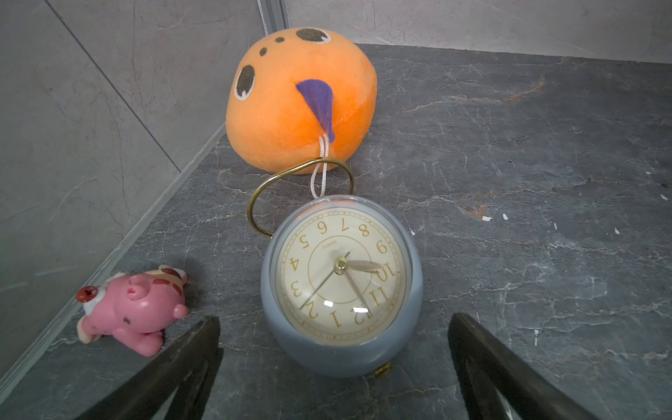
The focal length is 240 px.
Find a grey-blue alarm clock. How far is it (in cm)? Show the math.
Position in the image: (342, 283)
Edge pixels: (260, 280), (418, 253)
Size in pixels = √((418 − 260)² + (280 − 253)²) = 160 px
True size ≈ 8.0 cm
Depth = focal length × true size / size in pixels = 240 × 8.0 / 160 = 12.0 cm
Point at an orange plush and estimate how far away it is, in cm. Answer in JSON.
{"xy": [302, 98], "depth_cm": 14.4}
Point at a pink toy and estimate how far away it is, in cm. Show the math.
Position in the image: (134, 313)
Edge pixels: (131, 275), (133, 350)
Size in pixels = √((133 − 131)² + (350 − 275)²) = 75 px
True size ≈ 4.2 cm
Depth = focal length × true size / size in pixels = 240 × 4.2 / 75 = 13.4 cm
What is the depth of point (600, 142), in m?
0.217
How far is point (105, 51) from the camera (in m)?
0.212
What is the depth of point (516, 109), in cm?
25.3
